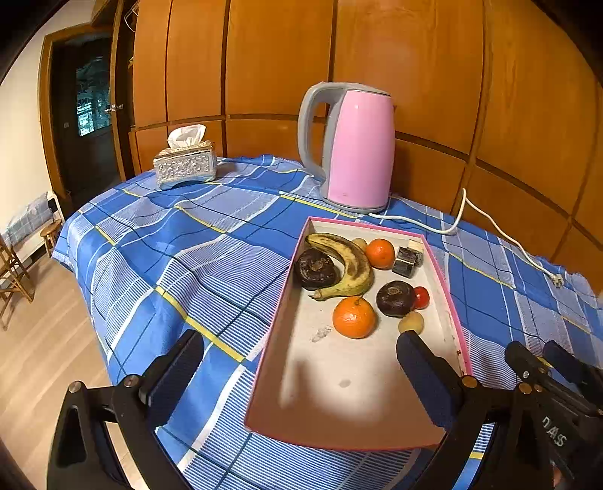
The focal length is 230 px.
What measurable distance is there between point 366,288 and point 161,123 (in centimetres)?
112.1

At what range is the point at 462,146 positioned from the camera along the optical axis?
39.5 centimetres

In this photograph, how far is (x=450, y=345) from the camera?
0.196m

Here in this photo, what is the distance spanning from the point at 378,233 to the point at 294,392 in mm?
258

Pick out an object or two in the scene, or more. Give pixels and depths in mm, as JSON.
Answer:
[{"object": "pink kettle", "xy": [356, 147], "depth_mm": 353}, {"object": "pink-rimmed shallow box", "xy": [447, 303], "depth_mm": 223}, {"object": "silver tissue box", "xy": [185, 162], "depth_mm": 505}, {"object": "spotted banana", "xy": [351, 264], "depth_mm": 273}, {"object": "small red fruit", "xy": [421, 297], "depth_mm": 237}]

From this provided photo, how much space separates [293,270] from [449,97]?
527 mm

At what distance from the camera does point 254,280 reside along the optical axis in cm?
27.2

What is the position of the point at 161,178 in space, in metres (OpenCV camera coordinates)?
(-0.368, -0.224, 0.507)

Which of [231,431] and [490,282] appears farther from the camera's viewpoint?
[490,282]

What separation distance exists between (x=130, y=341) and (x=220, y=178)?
1.621 ft

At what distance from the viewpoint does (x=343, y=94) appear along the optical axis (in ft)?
1.014

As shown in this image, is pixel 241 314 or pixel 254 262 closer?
pixel 241 314

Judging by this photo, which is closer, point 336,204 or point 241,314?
point 241,314

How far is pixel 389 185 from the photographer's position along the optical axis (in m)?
0.416

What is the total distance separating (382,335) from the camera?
8.64 inches

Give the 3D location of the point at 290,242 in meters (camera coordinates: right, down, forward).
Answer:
(-0.015, -0.030, 0.346)

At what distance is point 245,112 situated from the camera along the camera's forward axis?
24.24 inches

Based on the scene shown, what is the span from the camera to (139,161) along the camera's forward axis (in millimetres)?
1029
